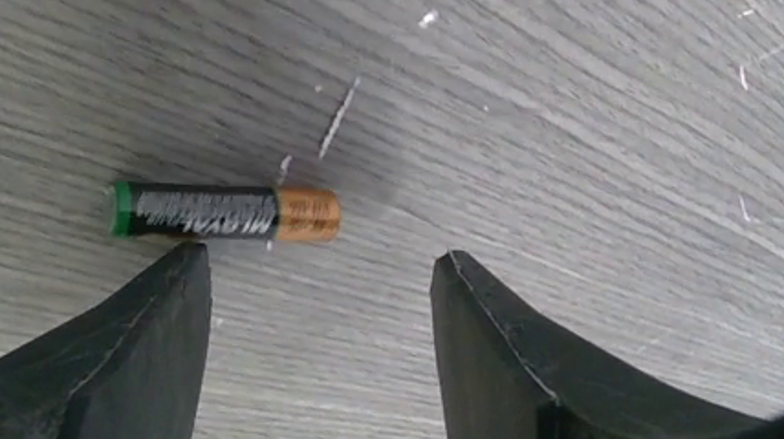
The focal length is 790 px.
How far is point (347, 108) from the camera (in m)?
0.150
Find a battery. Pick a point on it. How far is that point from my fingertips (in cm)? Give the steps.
Where the fingertips would meet: at (316, 259), depth ≈ 14.9 cm
Battery: at (226, 211), depth ≈ 14.6 cm
Forward = object depth - fingertip depth = 14.6 - 14.9 = -0.3 cm
Right of the fingertips ≈ -1.6 cm
Down from the fingertips ≈ -0.9 cm
Total distance = sqrt(forward^2 + right^2 + down^2) = sqrt((-0.3)^2 + (-1.6)^2 + (-0.9)^2) = 1.9 cm
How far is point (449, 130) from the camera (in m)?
0.164
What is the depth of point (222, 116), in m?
0.140
